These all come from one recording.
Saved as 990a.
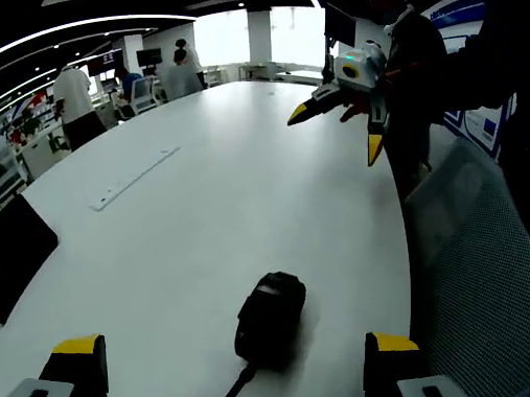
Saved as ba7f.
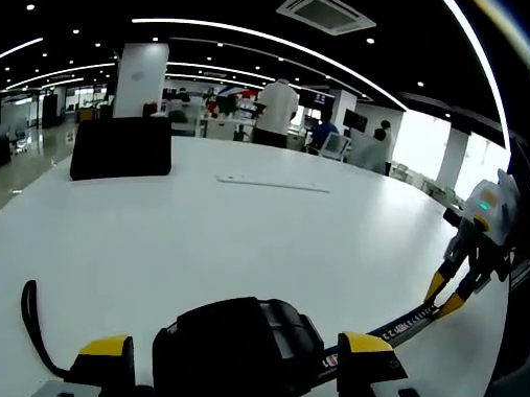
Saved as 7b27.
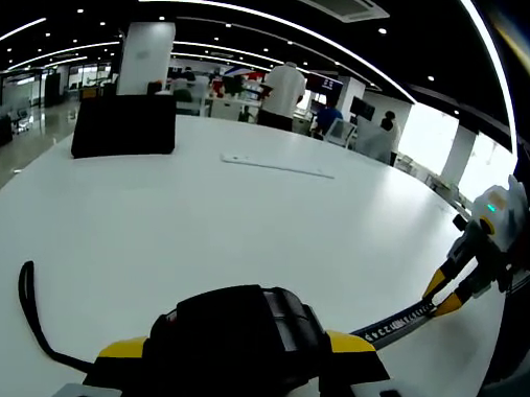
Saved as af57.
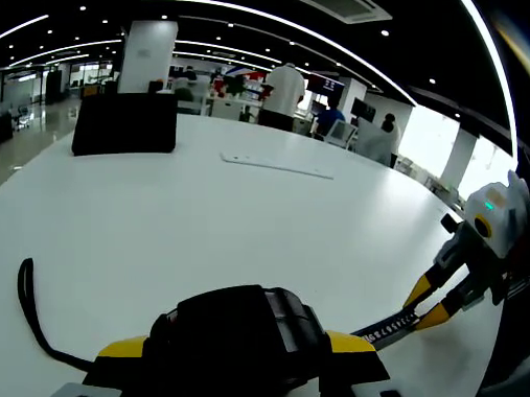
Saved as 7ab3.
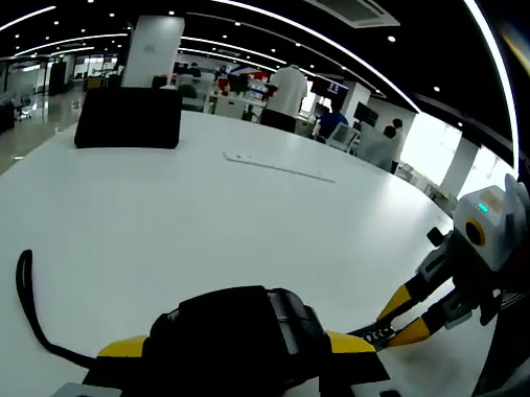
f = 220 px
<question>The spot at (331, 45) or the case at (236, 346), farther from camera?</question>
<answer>The spot at (331, 45)</answer>
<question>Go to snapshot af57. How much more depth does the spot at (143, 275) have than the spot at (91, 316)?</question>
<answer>52 millimeters</answer>
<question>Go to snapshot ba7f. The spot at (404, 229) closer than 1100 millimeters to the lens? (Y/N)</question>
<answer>Y</answer>
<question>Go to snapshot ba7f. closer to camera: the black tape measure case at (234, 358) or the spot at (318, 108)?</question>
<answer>The black tape measure case at (234, 358)</answer>
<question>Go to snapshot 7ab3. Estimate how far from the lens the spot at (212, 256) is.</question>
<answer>203 millimeters</answer>
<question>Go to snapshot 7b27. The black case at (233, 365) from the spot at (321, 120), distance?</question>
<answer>3615 millimeters</answer>
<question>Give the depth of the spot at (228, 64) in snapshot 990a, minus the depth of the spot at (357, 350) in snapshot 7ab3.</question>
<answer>4928 millimeters</answer>
